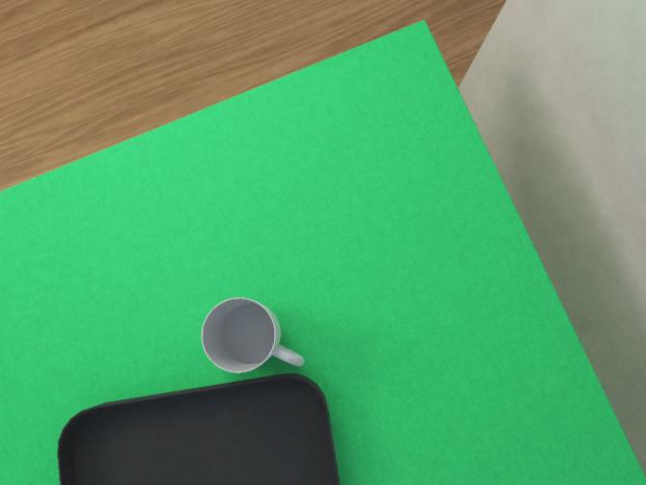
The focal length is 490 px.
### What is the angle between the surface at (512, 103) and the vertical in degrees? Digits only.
0

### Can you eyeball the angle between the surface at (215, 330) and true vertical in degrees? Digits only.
2

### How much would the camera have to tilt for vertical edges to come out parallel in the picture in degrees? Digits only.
80

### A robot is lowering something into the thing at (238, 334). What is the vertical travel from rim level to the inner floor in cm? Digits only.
7.9

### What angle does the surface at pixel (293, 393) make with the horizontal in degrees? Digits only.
0

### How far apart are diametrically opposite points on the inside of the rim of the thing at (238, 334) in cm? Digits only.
7.8

